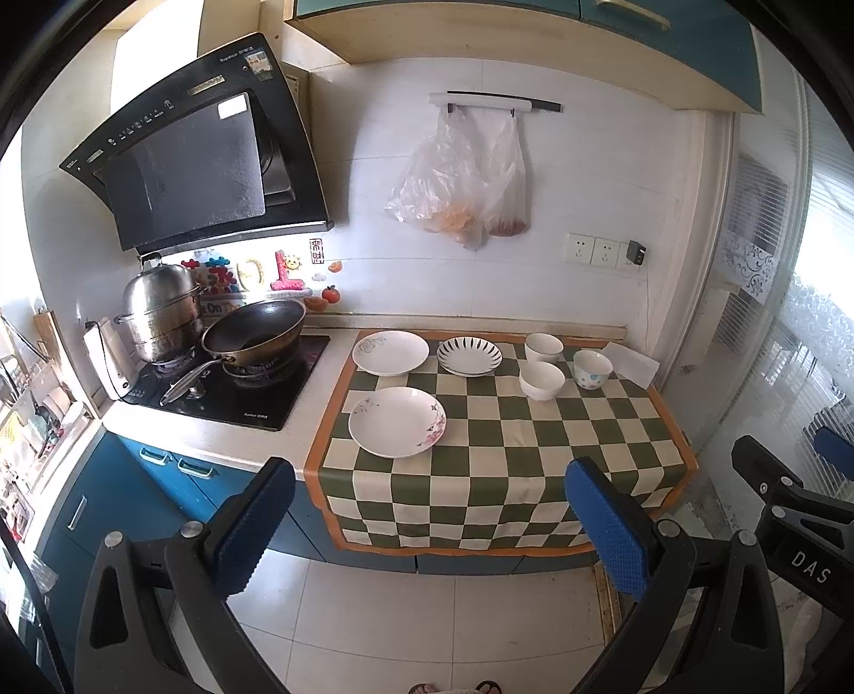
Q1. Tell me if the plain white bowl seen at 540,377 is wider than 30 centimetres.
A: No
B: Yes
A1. A

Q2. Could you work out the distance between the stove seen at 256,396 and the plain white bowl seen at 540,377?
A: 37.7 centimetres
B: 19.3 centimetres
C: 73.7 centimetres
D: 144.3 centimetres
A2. C

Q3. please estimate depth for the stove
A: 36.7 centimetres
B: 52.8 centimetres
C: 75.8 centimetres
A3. C

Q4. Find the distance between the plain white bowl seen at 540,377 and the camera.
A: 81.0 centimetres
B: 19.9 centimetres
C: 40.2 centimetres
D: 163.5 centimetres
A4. A

